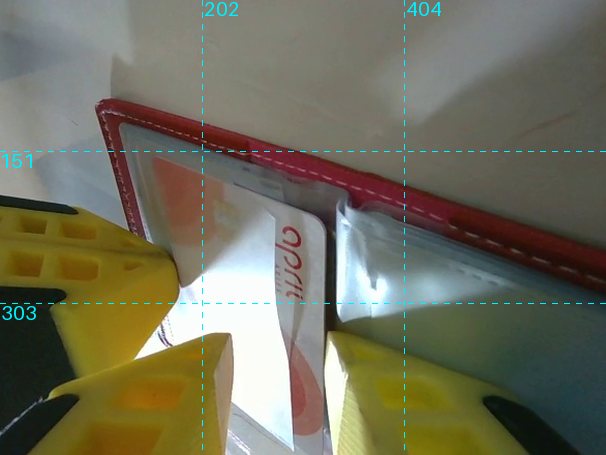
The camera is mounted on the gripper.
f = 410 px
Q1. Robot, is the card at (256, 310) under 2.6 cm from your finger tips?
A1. yes

